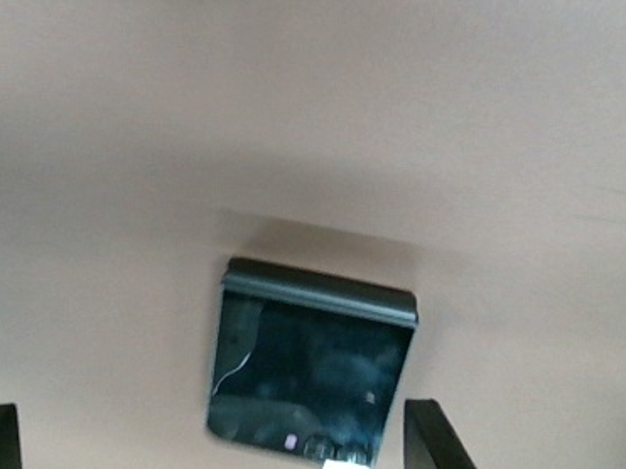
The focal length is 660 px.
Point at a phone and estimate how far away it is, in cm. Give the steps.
Position in the image: (309, 375)
Edges: (215, 351), (395, 389)
Apparent size = √((395 − 215)² + (389 − 351)²) = 184 px
True size ≈ 7.0 cm
Depth = focal length × true size / apparent size = 660 × 7.0 / 184 = 25.1 cm
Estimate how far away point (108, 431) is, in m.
0.30
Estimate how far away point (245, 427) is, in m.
0.27
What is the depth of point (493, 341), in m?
0.25
